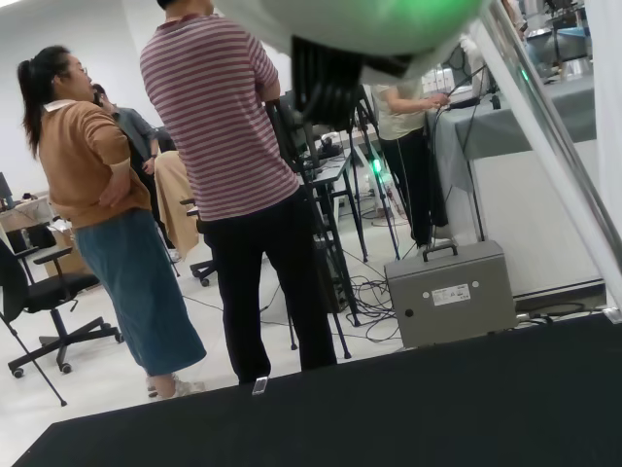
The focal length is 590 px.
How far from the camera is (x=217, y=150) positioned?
172.1 cm

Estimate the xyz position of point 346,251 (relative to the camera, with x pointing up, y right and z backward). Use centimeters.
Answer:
(-11.9, 23.3, -421.4)

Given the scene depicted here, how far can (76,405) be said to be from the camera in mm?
2864

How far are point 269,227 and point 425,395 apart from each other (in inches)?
44.95

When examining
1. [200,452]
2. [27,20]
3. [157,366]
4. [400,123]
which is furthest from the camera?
[27,20]

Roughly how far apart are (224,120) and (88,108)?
0.566 metres

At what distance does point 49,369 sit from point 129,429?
292.1cm

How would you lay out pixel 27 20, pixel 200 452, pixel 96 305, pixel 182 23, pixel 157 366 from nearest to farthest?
pixel 200 452
pixel 182 23
pixel 157 366
pixel 96 305
pixel 27 20

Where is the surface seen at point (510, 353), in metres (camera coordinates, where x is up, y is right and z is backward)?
(-0.156, 0.257, -0.781)

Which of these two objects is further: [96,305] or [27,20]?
[27,20]

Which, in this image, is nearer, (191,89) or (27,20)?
(191,89)

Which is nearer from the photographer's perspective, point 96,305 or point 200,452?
point 200,452

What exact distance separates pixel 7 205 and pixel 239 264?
20.780ft

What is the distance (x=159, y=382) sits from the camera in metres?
2.468

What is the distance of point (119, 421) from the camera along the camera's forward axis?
0.880m

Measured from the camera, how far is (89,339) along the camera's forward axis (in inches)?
140.86

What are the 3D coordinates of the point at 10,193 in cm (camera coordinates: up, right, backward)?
(49.3, -358.9, -708.9)

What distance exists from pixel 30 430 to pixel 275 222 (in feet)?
5.708

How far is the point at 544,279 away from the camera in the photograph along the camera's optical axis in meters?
2.500

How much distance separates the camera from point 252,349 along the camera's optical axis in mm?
2082

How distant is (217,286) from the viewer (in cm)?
434.7

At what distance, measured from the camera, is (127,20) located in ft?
21.418

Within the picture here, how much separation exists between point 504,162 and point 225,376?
1561 millimetres
